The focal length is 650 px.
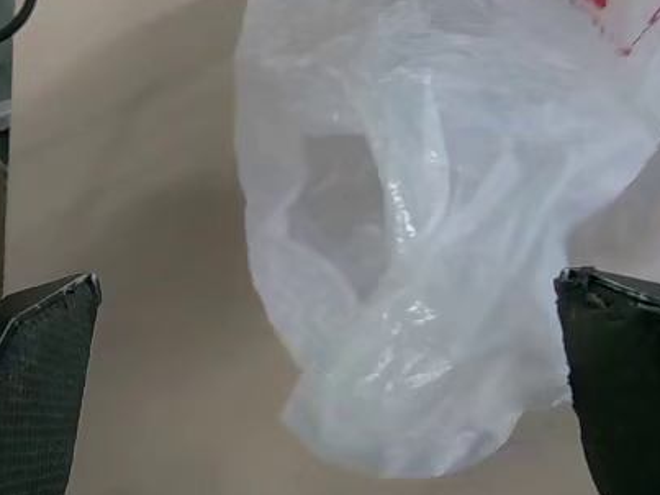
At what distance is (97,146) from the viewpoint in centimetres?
29.9

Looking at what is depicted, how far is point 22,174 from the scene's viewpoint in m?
0.305

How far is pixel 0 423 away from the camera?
0.212ft

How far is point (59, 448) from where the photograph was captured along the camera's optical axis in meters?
0.080

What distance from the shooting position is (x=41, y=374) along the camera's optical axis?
76mm

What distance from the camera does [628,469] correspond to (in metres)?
0.082

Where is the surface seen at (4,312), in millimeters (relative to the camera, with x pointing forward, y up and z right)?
(75, -8, -40)

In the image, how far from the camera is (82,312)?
0.092 meters

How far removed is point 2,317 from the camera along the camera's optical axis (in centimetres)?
7.3

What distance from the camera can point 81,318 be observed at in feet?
0.300

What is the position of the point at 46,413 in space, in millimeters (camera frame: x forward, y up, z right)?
(76, -20, -35)
